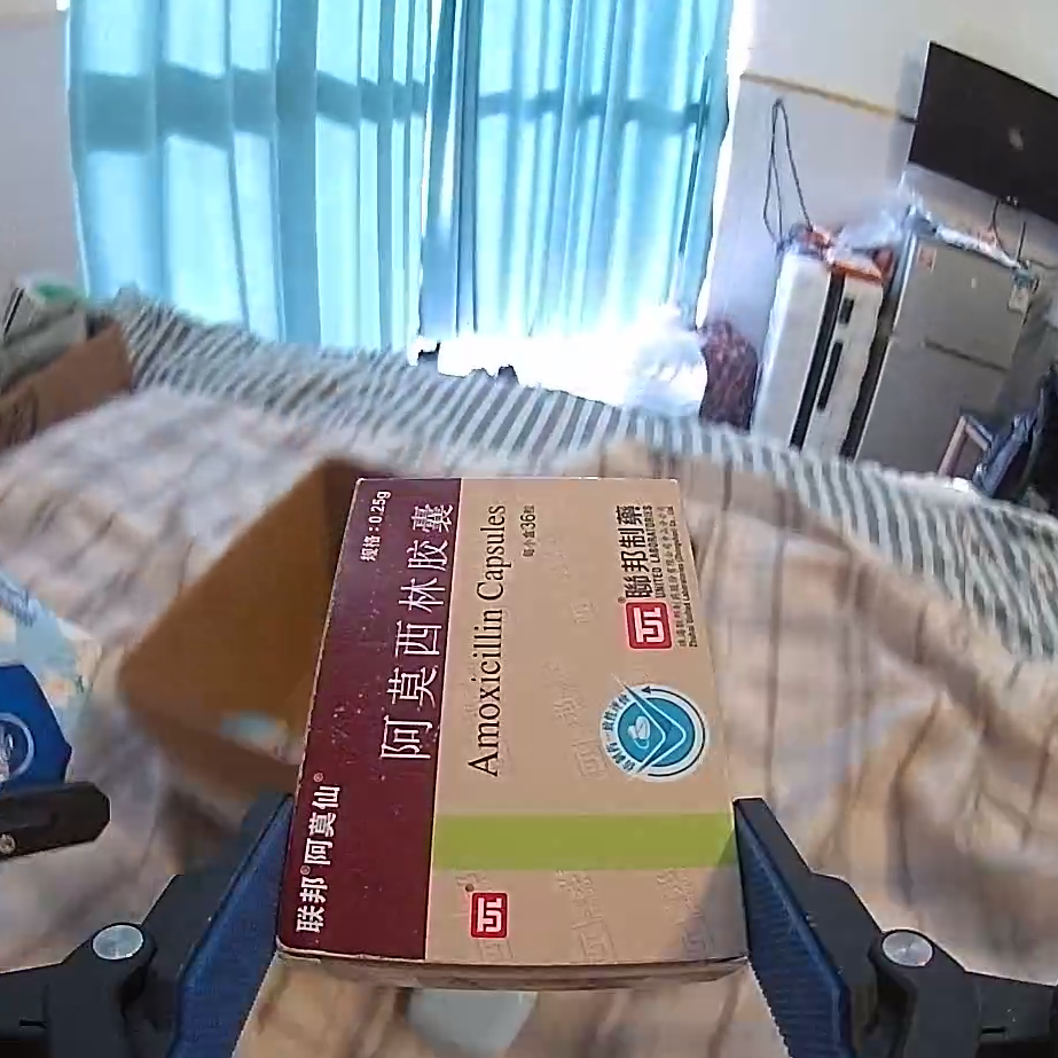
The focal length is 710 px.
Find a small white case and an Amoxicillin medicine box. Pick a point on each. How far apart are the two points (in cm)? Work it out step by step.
Small white case: pixel (470, 1018), depth ≈ 26.5 cm
Amoxicillin medicine box: pixel (527, 720), depth ≈ 12.1 cm
Difference in the image plane ≈ 15.4 cm
Depth difference = 26.5 − 12.1 = 14.4 cm
Distance = √(difference in the image plane² + depth difference²) = √(15.4² + 14.4²) = 21.1 cm
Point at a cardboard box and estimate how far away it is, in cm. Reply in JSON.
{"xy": [241, 640], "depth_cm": 35.1}
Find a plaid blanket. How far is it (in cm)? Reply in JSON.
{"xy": [917, 766], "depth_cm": 33.9}
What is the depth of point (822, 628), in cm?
41.8
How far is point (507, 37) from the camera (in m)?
1.753
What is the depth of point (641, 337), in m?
1.767
